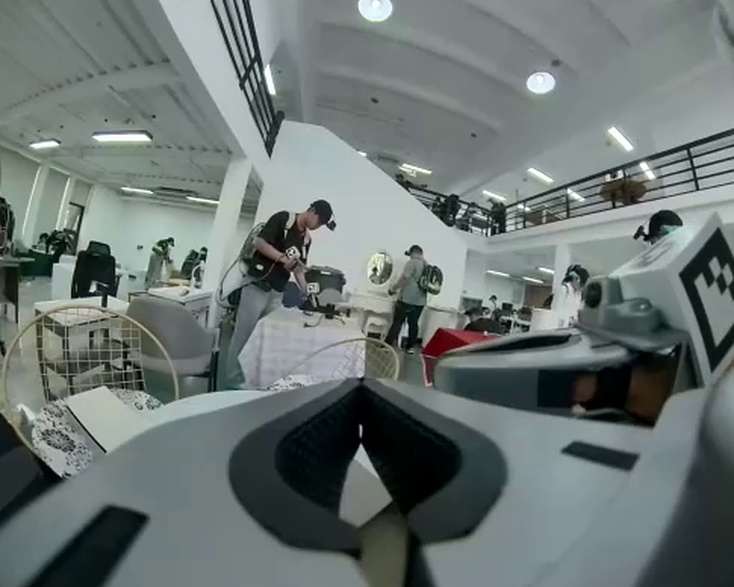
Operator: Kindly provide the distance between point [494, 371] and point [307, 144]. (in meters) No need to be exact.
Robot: 4.2 m
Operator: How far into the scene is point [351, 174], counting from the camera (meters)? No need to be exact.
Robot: 3.5 m
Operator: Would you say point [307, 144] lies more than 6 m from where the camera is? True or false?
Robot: false
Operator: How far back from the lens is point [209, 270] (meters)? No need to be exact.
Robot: 2.4 m
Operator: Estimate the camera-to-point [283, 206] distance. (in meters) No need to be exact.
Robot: 3.3 m
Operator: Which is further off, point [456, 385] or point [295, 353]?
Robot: point [295, 353]
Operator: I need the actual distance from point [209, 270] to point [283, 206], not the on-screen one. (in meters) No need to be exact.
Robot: 1.5 m
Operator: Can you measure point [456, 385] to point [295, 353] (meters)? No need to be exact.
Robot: 1.2 m
